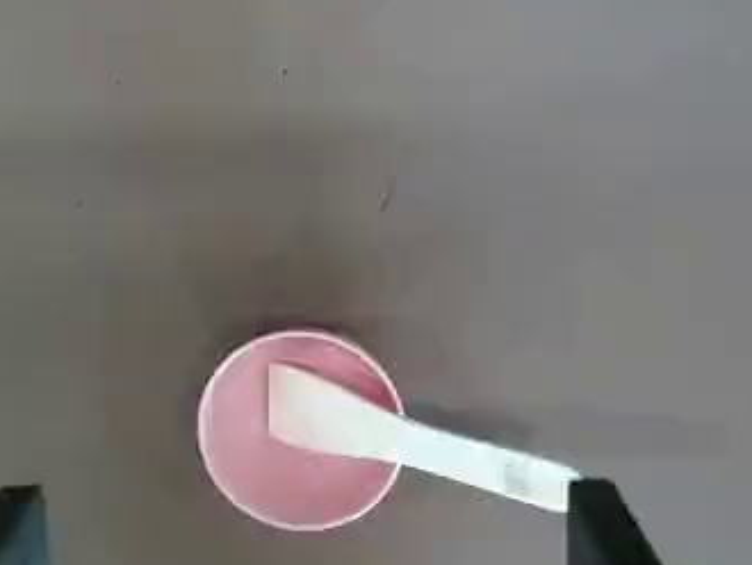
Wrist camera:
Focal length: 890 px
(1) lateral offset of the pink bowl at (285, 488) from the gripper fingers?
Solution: 39mm to the left
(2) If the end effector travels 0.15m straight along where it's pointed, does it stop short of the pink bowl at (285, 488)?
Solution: yes
